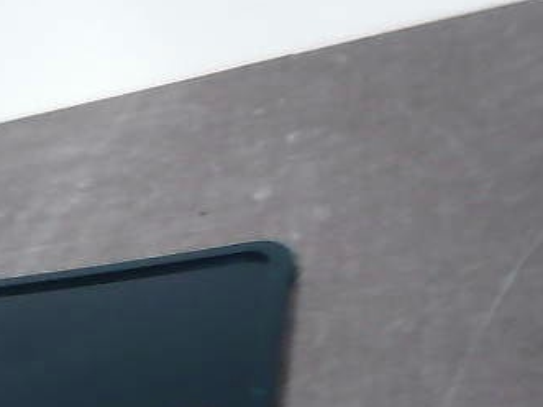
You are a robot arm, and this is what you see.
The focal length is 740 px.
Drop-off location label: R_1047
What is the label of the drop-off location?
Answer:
R_1047
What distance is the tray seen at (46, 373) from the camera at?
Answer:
The scene depth at the tray seen at (46, 373) is 35.2 cm.
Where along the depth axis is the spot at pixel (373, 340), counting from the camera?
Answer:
The image puts the spot at pixel (373, 340) at a depth of 33.6 cm.
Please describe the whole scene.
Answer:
A dark blue-green object with a raised rim and a rounded corner sits at the lower left, partly out of view. It rests on a mottled grey-brown surface, and a plain white area lies beyond the surface's edge at the top. The picture is a little blurry.
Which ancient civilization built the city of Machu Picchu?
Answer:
Machu Picchu was built by the Inca.
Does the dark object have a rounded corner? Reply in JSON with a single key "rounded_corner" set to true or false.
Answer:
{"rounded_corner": true}
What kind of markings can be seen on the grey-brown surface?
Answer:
It has a mottled look with faint pale specks and streaks.
